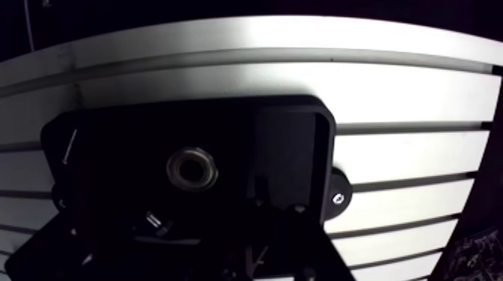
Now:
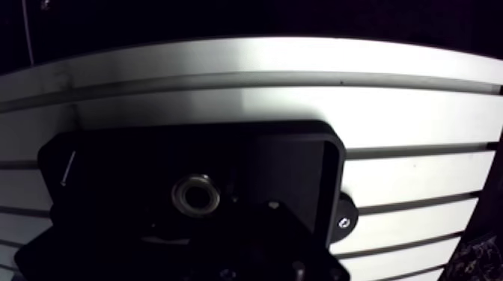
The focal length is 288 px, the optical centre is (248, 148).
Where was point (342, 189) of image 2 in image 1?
[334, 164]
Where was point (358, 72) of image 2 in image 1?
[348, 50]
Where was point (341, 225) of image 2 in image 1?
[335, 201]
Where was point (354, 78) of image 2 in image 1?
[344, 55]
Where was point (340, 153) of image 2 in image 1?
[330, 125]
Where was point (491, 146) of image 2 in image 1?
[485, 125]
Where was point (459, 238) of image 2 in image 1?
[456, 220]
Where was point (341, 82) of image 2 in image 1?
[332, 59]
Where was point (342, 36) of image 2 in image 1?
[330, 14]
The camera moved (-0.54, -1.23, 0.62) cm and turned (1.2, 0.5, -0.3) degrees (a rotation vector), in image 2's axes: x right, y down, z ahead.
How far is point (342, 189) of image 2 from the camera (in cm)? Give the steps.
Match in image 1: (334, 164)
Lens distortion: small
Without the rotation = (334, 164) rotated by (-1.2, -0.5, 0.3) degrees = (331, 170)
Shift in y = 170 - 189 = -19 px
Pixels from centre = 170 - 148 = 22 px
Depth = (focal length · move down - pixels from centre · move ahead) / shift = (288 · (-1.23) - 22 · 0.62) / (-19) = (-354.24 - 13.64) / (-19) = -367.88 / (-19) = 19.4 cm
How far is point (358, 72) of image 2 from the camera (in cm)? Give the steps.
Match in image 1: (348, 50)
Lens distortion: too large to triangulate
Depth by eye ≈ 16.2 cm
